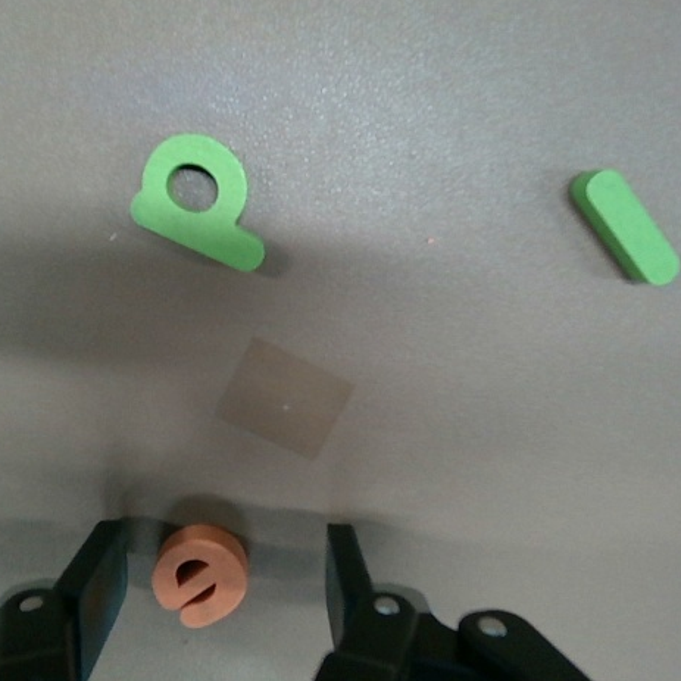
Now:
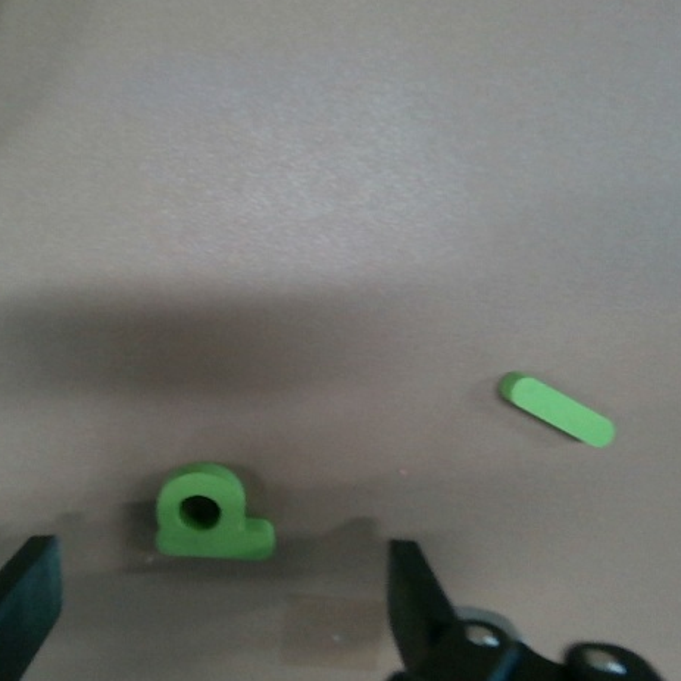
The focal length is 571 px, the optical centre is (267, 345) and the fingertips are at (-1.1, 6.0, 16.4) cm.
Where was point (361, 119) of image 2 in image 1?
out of view
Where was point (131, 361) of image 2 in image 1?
out of view
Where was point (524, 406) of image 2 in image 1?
[598, 204]
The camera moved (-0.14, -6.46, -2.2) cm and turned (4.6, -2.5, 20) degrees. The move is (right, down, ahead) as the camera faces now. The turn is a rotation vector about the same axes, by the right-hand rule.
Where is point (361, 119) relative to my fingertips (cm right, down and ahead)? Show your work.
Same point in image 1: out of view, so can't triangulate
Estimated depth ≈ 14.9 cm
Right of the camera = (x - centre x) · depth / focal length = (361 - 267) · 14.9 / 571 = 2.5 cm
Down from the camera = (y - centre y) · depth / focal length = (119 - 345) · 14.9 / 571 = -5.9 cm
From the fingertips = (right, down, depth) - fingertips = (2.5, -5.9, 14.9) - (-1.1, 6.0, 16.4) = (3.6, -11.9, -1.5) cm
Between the fingers? no
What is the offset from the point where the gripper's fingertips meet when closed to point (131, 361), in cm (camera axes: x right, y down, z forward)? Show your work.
Same point in image 1: out of view, so can't triangulate
Estimated depth ≈ 15.6 cm
Right of the camera = (x - centre x) · depth / focal length = (131 - 267) · 15.6 / 571 = -3.7 cm
Down from the camera = (y - centre y) · depth / focal length = (361 - 345) · 15.6 / 571 = 0.4 cm
From the fingertips = (right, down, depth) - fingertips = (-3.7, 0.4, 15.6) - (-1.1, 6.0, 16.4) = (-2.6, -5.6, -0.8) cm
Between the fingers? no
